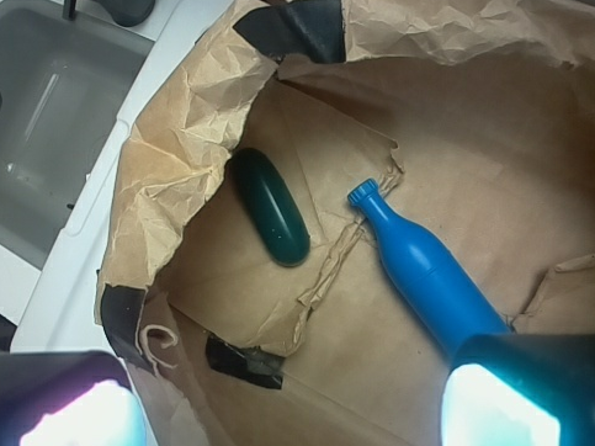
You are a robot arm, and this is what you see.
Give me the depth of point (271, 203). Use m. around 0.23m
Does the camera see point (532, 181) from a shorter distance than point (258, 20)? no
Tell me how far into the scene point (441, 152) sits, measured from the camera. Use m. around 0.24m
Estimate the true distance between point (447, 137) and point (240, 176). Use m. around 0.12m
How far does point (449, 306) lie from the point of view of this shot, in m? around 0.21m
distance camera point (447, 137)
Use m. around 0.24m
What's the camera depth reading for point (240, 176), in m? around 0.23m
